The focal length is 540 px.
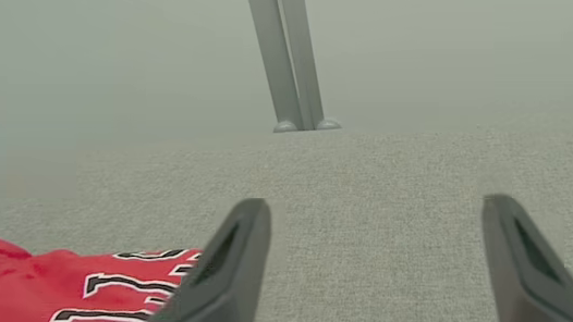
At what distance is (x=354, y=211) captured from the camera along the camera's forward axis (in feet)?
1.202

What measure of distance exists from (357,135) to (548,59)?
382 mm

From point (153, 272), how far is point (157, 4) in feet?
1.873

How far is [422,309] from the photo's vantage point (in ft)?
0.916

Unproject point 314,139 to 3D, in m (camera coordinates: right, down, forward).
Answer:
(0.026, -0.019, 0.484)

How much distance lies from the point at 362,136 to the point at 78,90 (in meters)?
0.584

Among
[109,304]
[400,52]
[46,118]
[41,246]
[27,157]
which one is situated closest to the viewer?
[109,304]

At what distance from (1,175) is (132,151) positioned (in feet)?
0.403

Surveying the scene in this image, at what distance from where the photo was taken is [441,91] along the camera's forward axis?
2.471 feet

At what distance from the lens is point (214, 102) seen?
0.855 meters

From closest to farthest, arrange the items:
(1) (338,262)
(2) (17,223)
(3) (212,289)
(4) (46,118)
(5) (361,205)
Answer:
(3) (212,289) → (1) (338,262) → (5) (361,205) → (2) (17,223) → (4) (46,118)

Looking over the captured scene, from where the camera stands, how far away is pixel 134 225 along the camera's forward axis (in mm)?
404

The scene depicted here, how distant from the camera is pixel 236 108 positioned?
2.792 ft

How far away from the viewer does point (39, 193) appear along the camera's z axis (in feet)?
1.599

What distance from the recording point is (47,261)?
1.094ft

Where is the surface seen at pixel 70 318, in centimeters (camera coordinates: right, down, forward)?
(-10.3, 7.6, 27.0)

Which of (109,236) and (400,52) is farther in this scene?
(400,52)

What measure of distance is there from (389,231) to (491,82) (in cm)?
47.4

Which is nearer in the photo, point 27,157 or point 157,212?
point 157,212

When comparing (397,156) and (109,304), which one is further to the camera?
(397,156)

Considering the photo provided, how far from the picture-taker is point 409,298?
0.945ft

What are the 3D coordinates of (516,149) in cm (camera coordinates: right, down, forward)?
(18.3, -0.9, 40.6)

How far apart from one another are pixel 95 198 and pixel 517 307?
1.376ft
